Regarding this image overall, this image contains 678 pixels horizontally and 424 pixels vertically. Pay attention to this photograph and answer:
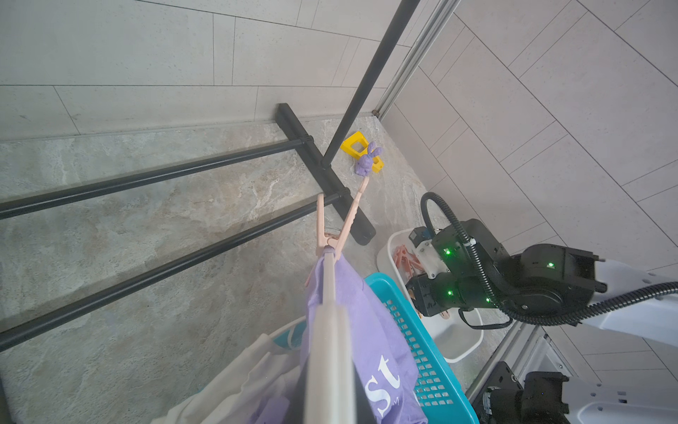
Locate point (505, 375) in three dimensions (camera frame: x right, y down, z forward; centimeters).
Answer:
(38.4, 31.0, 51.2)

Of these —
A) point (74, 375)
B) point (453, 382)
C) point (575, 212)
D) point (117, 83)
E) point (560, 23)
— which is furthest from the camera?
point (575, 212)

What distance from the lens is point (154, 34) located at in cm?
37.7

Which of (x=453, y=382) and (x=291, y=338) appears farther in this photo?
(x=453, y=382)

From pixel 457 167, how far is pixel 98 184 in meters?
0.819

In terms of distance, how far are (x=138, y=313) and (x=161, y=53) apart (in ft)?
1.291

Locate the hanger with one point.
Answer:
(328,330)

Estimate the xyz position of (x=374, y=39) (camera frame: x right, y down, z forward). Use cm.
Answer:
(11.4, -42.8, 59.2)

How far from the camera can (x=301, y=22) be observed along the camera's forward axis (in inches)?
18.32

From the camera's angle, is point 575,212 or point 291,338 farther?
point 575,212

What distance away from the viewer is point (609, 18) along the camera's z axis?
0.444 meters

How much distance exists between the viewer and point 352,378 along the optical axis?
0.062 meters

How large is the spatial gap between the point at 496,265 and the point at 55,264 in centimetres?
58.5

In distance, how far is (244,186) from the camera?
18.74 inches

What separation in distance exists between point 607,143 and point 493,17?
0.362 m

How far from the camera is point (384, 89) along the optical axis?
771mm

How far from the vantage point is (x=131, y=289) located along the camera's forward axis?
31.4 centimetres

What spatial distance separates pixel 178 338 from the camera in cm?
32.8
